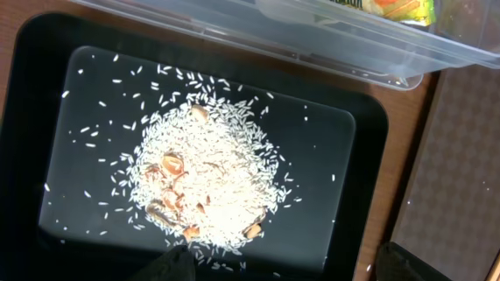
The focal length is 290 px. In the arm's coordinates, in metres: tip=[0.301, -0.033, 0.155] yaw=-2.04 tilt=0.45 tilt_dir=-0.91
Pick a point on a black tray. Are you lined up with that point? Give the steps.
Black tray: pixel (80, 265)
Going straight down, the gripper lands at: (244, 186)
Error right in the picture ≈ -0.132 m
Error up in the picture ≈ -0.062 m
Picture right, in the arm's axes = (cos(yaw), sin(yaw)) = (cos(-2.04), sin(-2.04)) = (-0.452, -0.892)
Picture up, in the arm's axes = (-sin(yaw), cos(yaw)) = (0.892, -0.452)
Move = error right × picture right + error up × picture up = -0.132 × (-0.452, -0.892) + (-0.062) × (0.892, -0.452) = (0.004, 0.146) m
Target = tip + move = (0.301, -0.033) + (0.004, 0.146) = (0.305, 0.113) m
Distance to move = √(0.004² + 0.146²) = 0.146 m
Lined up (within 0.02 m)? 0.146 ≥ 0.02, so no
